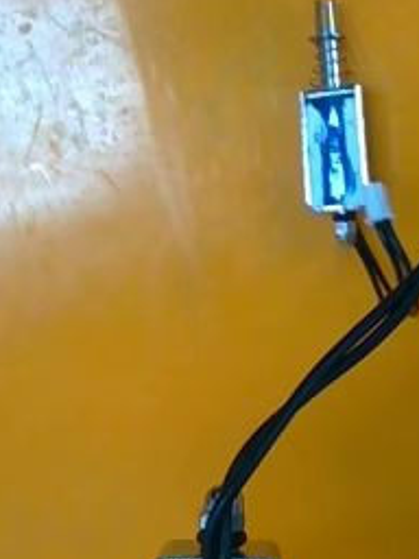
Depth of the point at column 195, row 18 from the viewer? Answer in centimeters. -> 22.2 cm or so.
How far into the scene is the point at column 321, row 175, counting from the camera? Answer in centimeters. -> It's roughly 21.3 cm from the lens.
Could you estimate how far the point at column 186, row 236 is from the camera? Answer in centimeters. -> Roughly 23.1 cm.
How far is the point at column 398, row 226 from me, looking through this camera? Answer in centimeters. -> I'd say 22.8 cm.
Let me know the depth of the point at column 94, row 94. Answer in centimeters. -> Roughly 22.7 cm from the viewpoint.
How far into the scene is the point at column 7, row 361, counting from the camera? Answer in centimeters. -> I'd estimate 23.9 cm.
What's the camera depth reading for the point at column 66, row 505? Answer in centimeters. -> It's 24.5 cm away.
